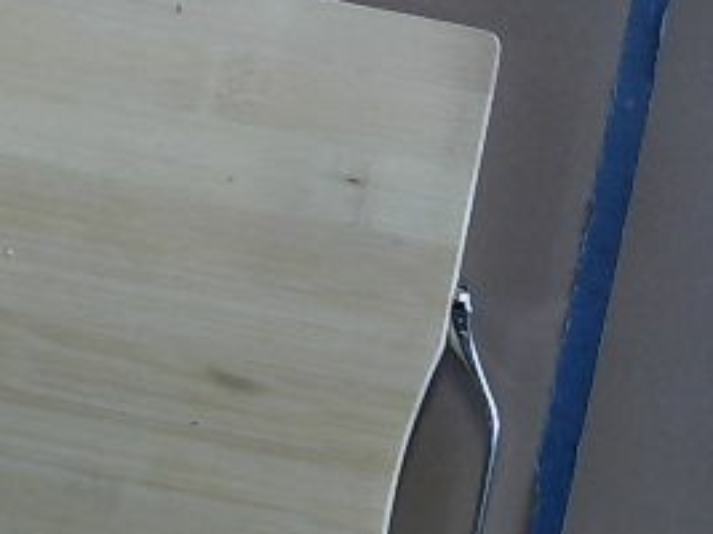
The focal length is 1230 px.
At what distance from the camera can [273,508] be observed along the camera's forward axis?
1.027ft

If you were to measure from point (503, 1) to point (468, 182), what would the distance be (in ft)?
0.167

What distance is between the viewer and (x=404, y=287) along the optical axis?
312 mm

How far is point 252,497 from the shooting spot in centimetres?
31.3

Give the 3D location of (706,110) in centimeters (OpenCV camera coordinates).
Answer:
(9.2, -4.1, 31.9)

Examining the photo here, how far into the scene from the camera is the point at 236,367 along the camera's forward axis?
1.033 ft

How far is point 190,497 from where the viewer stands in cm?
31.5

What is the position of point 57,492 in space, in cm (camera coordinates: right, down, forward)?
(-7.5, 5.7, 31.8)

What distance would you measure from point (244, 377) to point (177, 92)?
74 mm

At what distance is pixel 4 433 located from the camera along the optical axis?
32.0cm

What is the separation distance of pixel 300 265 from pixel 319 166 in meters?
0.025

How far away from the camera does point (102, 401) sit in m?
0.318

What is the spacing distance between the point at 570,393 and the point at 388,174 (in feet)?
0.243

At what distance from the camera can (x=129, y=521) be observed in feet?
1.036

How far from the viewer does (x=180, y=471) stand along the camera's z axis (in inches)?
12.41

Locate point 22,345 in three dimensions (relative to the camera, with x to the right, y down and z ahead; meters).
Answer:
(-0.084, 0.020, 0.320)

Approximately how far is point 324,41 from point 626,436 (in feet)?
0.421

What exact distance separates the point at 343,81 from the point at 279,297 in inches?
2.25
